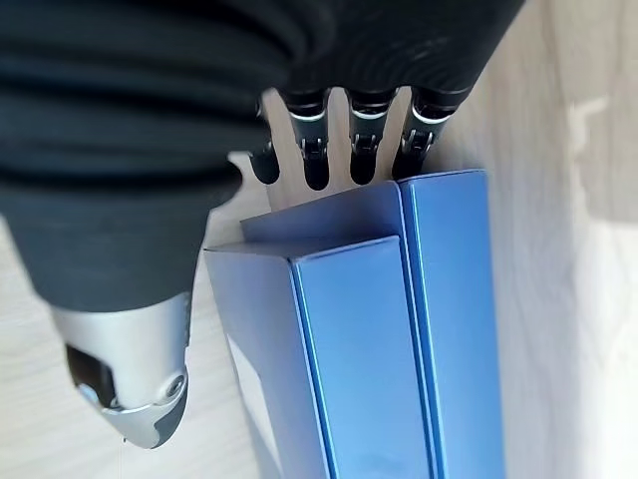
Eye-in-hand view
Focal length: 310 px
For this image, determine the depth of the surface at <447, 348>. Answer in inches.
5 in.
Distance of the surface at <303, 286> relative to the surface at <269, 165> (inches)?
3 in.
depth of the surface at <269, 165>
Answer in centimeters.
17 cm.
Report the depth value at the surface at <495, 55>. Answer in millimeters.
127 mm.
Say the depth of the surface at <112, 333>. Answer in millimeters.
73 mm.
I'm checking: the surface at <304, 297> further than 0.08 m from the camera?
Yes.
